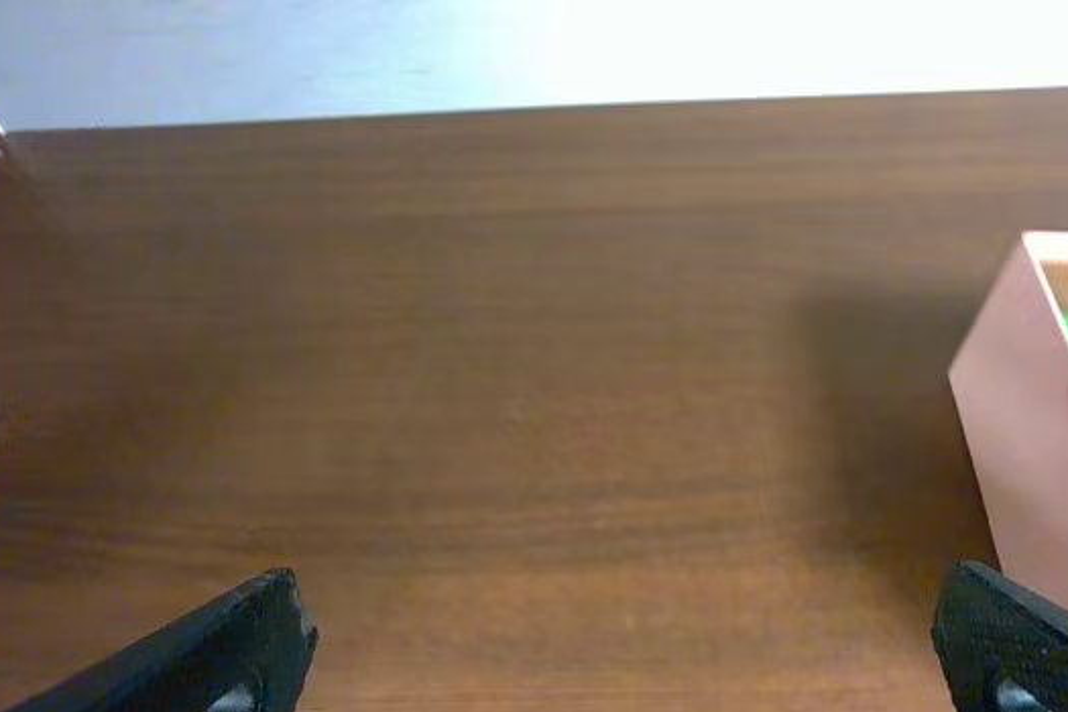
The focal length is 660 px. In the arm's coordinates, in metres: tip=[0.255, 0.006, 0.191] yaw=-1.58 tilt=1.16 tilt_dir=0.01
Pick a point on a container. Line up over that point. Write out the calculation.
Container: pixel (1034, 458)
Spot straight below the gripper: below the picture
Offset right in the picture ~ 0.170 m
Offset up in the picture ~ 0.120 m
Picture right, in the arm's axes = (cos(yaw), sin(yaw)) = (cos(-1.58), sin(-1.58)) = (-0.009, -1.000)
Picture up, in the arm's axes = (-sin(yaw), cos(yaw)) = (1.000, -0.009)
Move = offset right * picture right + offset up * picture up = 0.170 * (-0.009, -1.000) + 0.120 * (1.000, -0.009) = (0.118, -0.171) m
Target = tip + move = (0.255, 0.006) + (0.118, -0.171) = (0.373, -0.165) m
Length of the move = sqrt(0.118**2 + (-0.171)**2) = 0.208 m
Lined up to begin with (within 0.02 m)? 0.208 >= 0.02, so no
